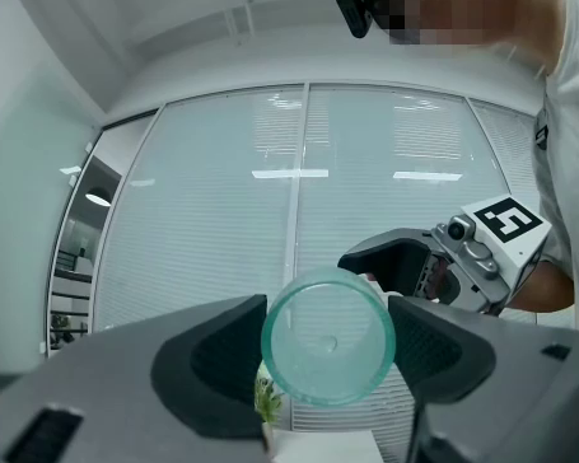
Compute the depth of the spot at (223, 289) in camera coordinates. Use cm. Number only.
73.4
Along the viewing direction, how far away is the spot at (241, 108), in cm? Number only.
101.3
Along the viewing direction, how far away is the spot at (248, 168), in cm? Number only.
86.8
